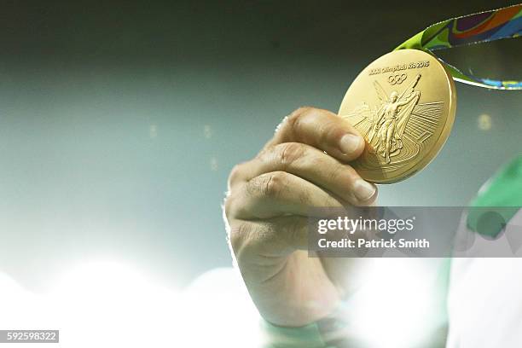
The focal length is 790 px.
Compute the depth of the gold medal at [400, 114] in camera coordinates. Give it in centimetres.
48.7 centimetres
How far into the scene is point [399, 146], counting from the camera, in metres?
0.482 metres
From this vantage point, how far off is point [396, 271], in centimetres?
71.1 centimetres
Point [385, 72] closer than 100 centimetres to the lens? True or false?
True
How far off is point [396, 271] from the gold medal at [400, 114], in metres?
0.258 metres
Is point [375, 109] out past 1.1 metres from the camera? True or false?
False
